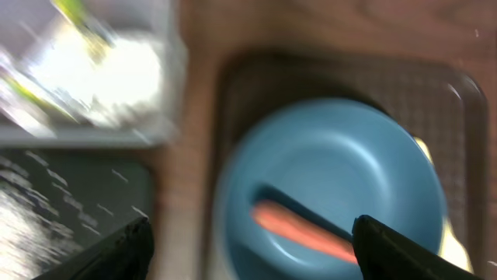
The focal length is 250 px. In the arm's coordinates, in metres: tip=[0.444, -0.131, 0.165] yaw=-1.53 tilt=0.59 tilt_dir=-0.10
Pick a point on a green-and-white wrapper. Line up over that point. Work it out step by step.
Green-and-white wrapper: at (81, 19)
Spot straight below the gripper: (234, 196)
Offset right in the picture ≈ -0.126 m
Offset up in the picture ≈ 0.141 m
Picture right, in the arm's axes = (cos(yaw), sin(yaw)) = (cos(-1.53), sin(-1.53)) = (0.041, -0.999)
Picture up, in the arm's axes = (-sin(yaw), cos(yaw)) = (0.999, 0.041)
Move = offset right · picture right + offset up · picture up = -0.126 · (0.041, -0.999) + 0.141 · (0.999, 0.041) = (0.136, 0.132) m
Target = tip + move = (0.444, -0.131) + (0.136, 0.132) = (0.580, 0.001) m
Distance to move = √(0.136² + 0.132²) = 0.190 m
Lined up already (within 0.02 m)? 0.190 ≥ 0.02, so no
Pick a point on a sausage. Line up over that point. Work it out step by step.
Sausage: at (299, 228)
Spot straight below the gripper: (234, 196)
Offset right in the picture ≈ 0.065 m
Offset up in the picture ≈ -0.033 m
Picture right, in the arm's axes = (cos(yaw), sin(yaw)) = (cos(-1.53), sin(-1.53)) = (0.041, -0.999)
Picture up, in the arm's axes = (-sin(yaw), cos(yaw)) = (0.999, 0.041)
Move = offset right · picture right + offset up · picture up = 0.065 · (0.041, -0.999) + (-0.033) · (0.999, 0.041) = (-0.030, -0.066) m
Target = tip + move = (0.444, -0.131) + (-0.030, -0.066) = (0.414, -0.197) m
Distance to move = √((-0.030)² + (-0.066)²) = 0.072 m
Lined up already (within 0.02 m)? 0.072 ≥ 0.02, so no
